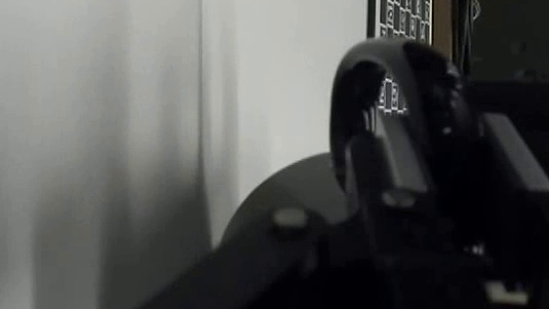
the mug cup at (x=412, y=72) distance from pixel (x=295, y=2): 166 millimeters
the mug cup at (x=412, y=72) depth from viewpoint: 168 millimeters
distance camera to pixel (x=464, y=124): 159 millimeters
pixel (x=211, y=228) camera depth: 243 millimeters
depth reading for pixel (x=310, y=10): 350 millimeters
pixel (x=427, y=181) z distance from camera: 137 millimeters
